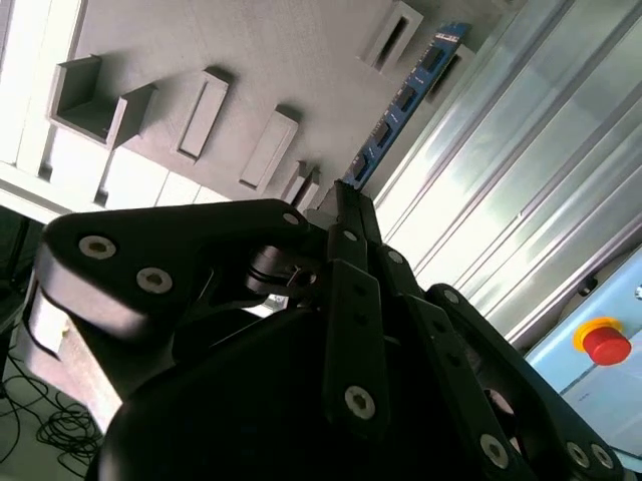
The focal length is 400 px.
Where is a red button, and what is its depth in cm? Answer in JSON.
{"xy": [607, 346], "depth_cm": 29.2}
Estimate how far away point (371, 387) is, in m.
0.069
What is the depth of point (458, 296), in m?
0.125
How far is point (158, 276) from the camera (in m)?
0.074
